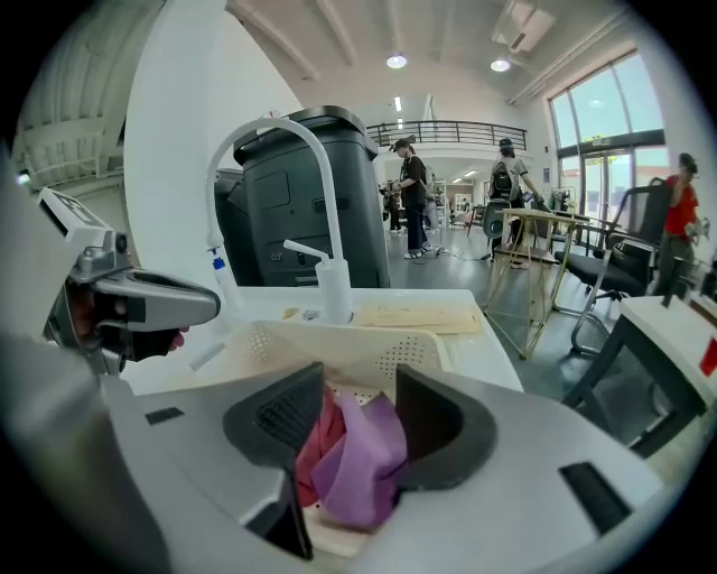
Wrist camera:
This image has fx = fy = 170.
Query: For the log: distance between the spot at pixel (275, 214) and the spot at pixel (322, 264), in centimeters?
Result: 44.6 centimeters
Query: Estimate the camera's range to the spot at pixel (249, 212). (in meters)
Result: 0.604 meters
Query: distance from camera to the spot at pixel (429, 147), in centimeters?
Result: 393.4 centimeters
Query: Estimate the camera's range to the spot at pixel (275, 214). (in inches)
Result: 22.3 inches
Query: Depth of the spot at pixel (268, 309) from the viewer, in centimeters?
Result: 37.1 centimeters
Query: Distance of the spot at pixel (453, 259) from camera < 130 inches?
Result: Yes
